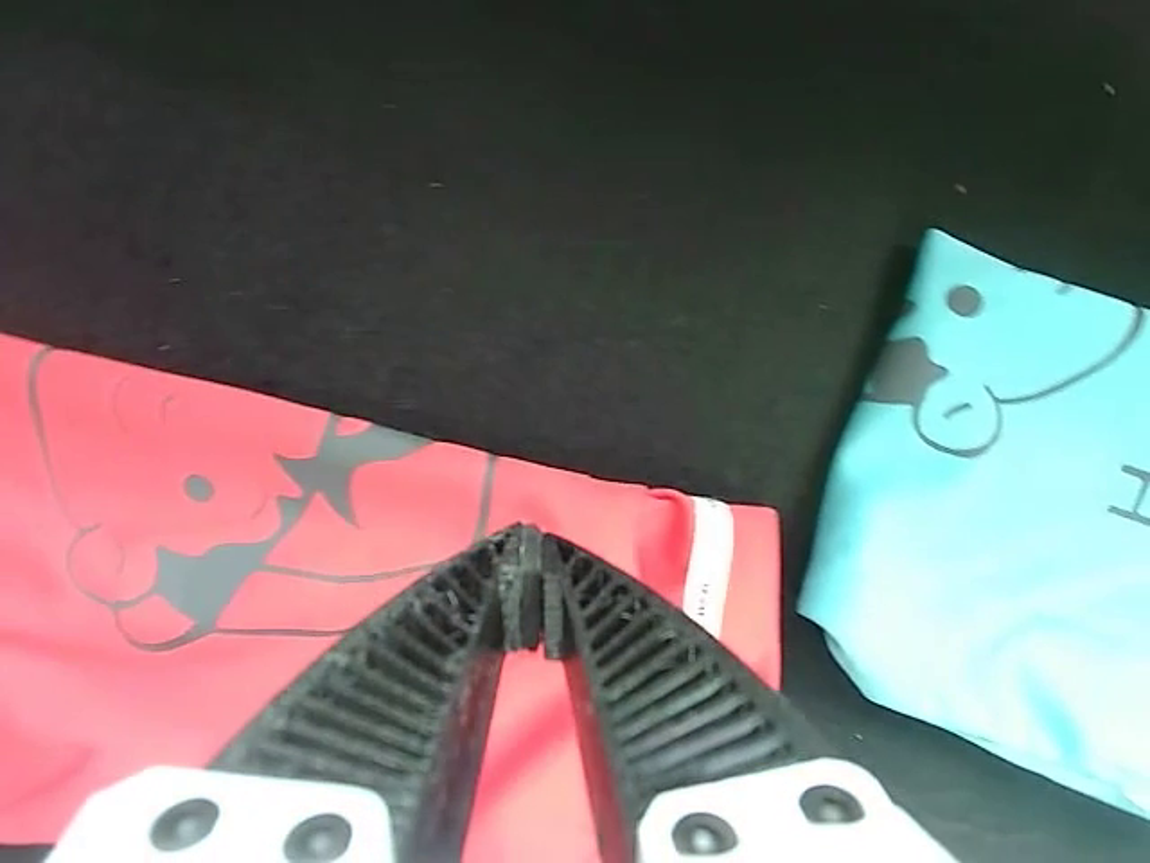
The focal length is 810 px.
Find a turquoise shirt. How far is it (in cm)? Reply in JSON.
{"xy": [989, 576], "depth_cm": 24.8}
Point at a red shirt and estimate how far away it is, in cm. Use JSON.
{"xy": [272, 667], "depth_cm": 23.4}
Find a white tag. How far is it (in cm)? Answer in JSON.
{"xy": [710, 567], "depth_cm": 24.9}
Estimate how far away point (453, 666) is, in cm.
10.0
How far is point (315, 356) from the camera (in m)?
0.266
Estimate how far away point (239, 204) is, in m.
0.267
